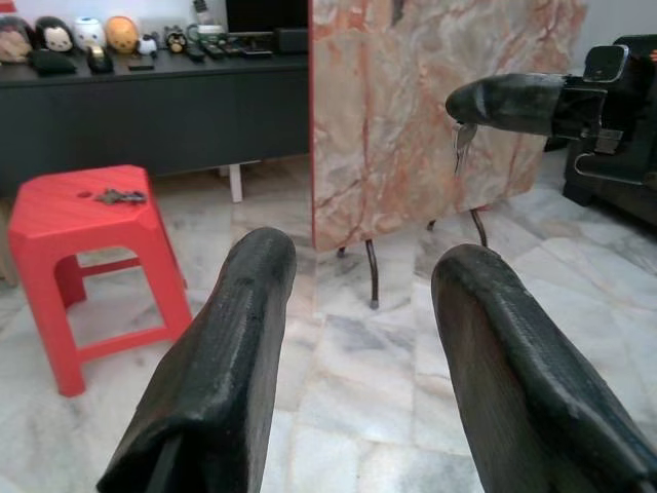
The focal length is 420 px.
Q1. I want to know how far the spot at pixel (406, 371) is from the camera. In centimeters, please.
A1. 108.3

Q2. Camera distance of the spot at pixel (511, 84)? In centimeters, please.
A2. 22.6

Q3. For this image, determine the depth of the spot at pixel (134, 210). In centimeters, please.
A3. 86.7

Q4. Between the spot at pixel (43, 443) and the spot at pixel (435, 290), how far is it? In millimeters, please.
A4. 1092

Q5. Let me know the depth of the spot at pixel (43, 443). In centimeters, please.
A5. 89.3

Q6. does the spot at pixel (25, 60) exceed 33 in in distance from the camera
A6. yes

